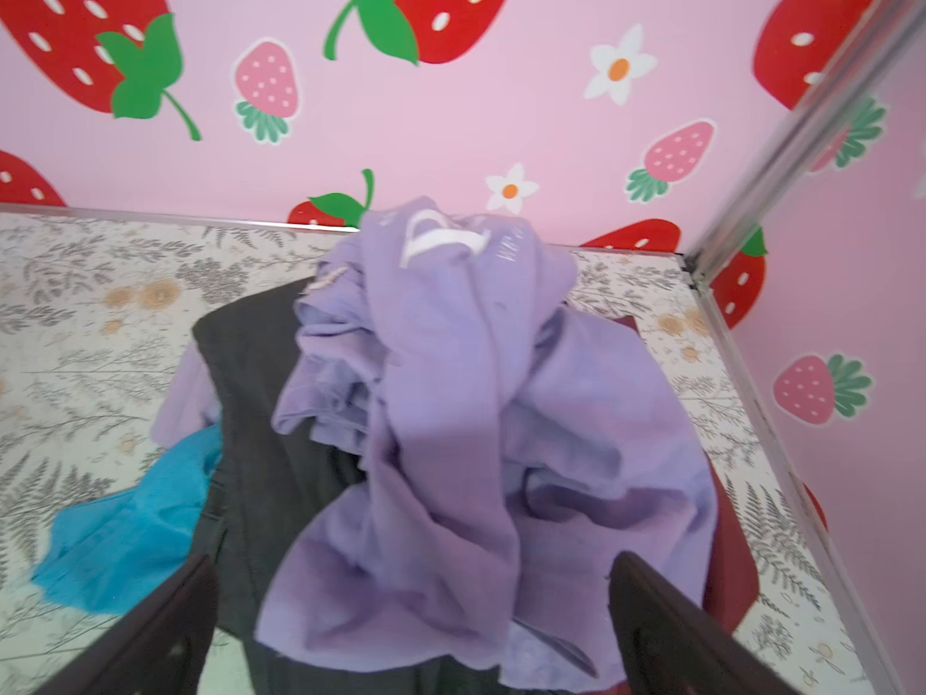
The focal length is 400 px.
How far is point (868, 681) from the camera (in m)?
0.287
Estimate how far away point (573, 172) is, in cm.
46.4
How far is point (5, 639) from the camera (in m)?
0.277
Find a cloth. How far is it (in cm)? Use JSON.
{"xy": [422, 568], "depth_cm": 17.4}
